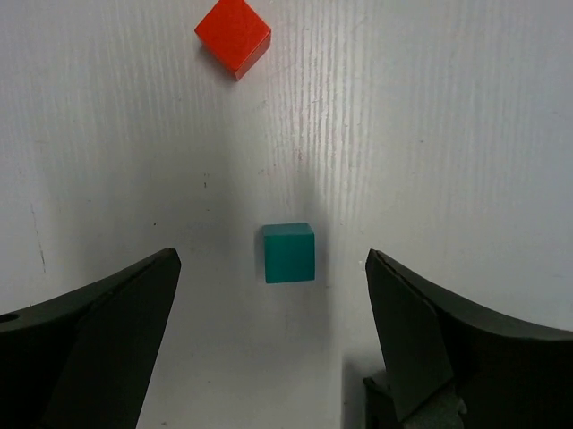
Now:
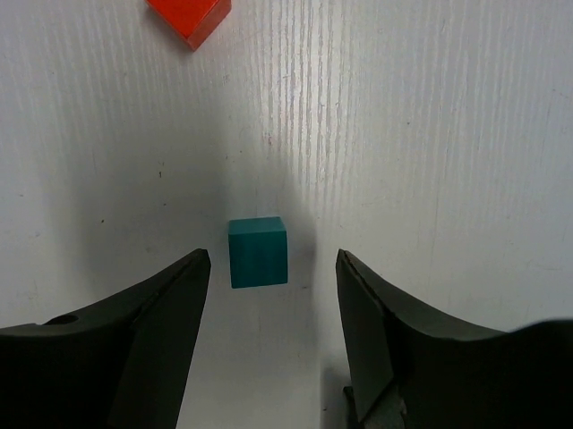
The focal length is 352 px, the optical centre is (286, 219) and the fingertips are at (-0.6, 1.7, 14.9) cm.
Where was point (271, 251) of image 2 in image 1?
[300, 252]
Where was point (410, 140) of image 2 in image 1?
[423, 156]
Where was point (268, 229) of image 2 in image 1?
[297, 232]
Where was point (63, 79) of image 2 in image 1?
[129, 105]
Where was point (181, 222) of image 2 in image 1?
[222, 226]
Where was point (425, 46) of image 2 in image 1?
[436, 75]
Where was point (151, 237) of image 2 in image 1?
[196, 238]
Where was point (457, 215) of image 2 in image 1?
[468, 223]
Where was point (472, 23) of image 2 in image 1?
[478, 55]
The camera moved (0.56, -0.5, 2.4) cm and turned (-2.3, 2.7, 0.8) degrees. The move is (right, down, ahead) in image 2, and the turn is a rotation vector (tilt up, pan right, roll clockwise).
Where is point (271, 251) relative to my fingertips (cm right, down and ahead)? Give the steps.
In image 1: (300, 252)
Lens distortion: small
Without the rotation = (300, 252) rotated by (2.3, -2.7, -0.8) degrees = (284, 238)
Shift in x = 284 - 271 = 13 px
Pixels from centre = 284 - 286 = -2 px
Depth = (focal length × move right - pixels from centre × move ahead) / shift = (352 × 0.56 - (-2) × 2.4) / 13 = (197.12 - (-4.8)) / 13 = 201.92 / 13 = 15.5 cm
Right of the camera = (x - centre x) × depth / focal length = (271 - 286) × 15.5 / 352 = -0.7 cm
Down from the camera = (y - centre y) × depth / focal length = (251 - 219) × 15.5 / 352 = 1.4 cm
Offset = (right, down, depth) - fingertips = (-0.7, 1.4, 15.5) - (-0.6, 1.7, 14.9) = (-0.1, -0.3, 0.6) cm
Between the fingers? maybe
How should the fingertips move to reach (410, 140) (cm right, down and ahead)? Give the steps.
In image 1: (423, 156)
Lens distortion: small
Without the rotation = (423, 156) rotated by (2.3, -2.7, -0.8) degrees = (404, 141)
Shift in x = 404 - 410 = -6 px, too small to triangulate
Estimated depth ≈ 17.2 cm
Right of the camera = (x - centre x) × depth / focal length = (410 - 286) × 17.2 / 352 = 6.1 cm
Down from the camera = (y - centre y) × depth / focal length = (140 - 219) × 17.2 / 352 = -3.9 cm
Offset = (right, down, depth) - fingertips = (6.1, -3.9, 17.2) - (-0.6, 1.7, 14.9) = (6.7, -5.6, 2.3) cm
Between the fingers? no
